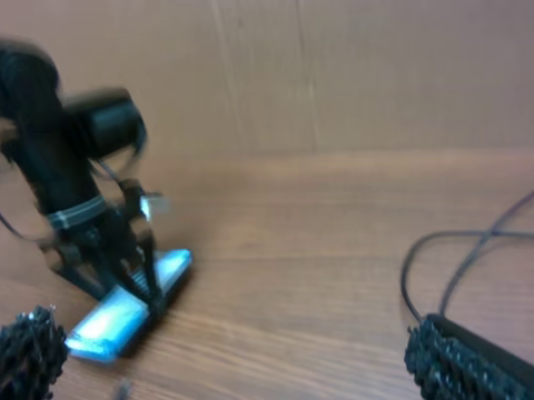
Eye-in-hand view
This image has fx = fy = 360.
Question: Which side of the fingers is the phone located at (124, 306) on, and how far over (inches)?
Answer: left by 5.0 inches

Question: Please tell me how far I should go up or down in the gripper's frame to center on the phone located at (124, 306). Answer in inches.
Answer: down by 7.5 inches

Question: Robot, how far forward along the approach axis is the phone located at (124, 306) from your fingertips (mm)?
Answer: 226 millimetres

